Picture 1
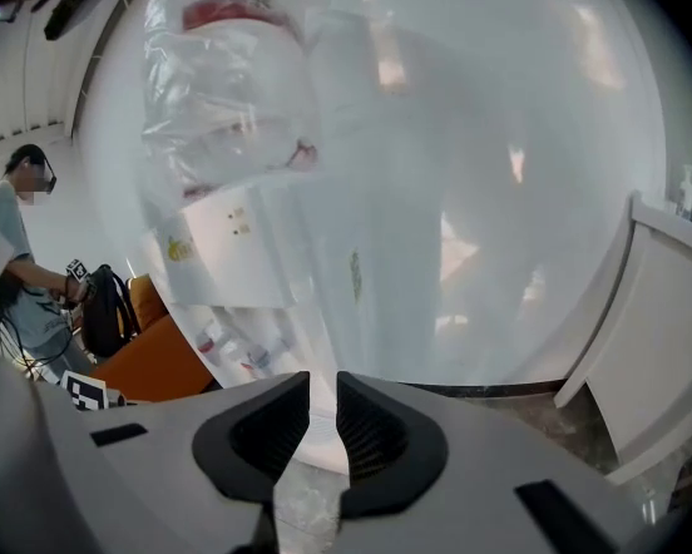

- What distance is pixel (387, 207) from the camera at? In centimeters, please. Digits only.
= 41.8
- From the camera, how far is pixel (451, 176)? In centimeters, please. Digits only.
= 36.0
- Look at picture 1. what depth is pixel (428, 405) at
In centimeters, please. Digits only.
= 7.7
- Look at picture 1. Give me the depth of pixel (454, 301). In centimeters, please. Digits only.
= 48.2
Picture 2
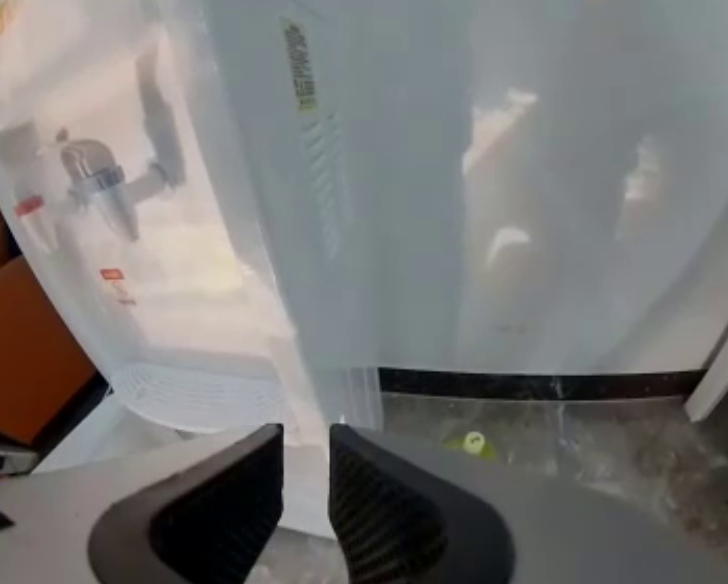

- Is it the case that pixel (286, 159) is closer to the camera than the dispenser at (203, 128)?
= nope
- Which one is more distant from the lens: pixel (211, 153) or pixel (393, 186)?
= pixel (393, 186)
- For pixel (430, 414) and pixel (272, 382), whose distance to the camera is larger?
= pixel (430, 414)
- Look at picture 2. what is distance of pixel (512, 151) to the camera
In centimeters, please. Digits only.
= 43.2
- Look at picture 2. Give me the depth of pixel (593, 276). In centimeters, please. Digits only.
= 52.8
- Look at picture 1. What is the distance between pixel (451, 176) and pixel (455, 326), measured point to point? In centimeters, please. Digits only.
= 40.1
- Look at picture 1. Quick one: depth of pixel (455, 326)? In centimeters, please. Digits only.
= 51.5
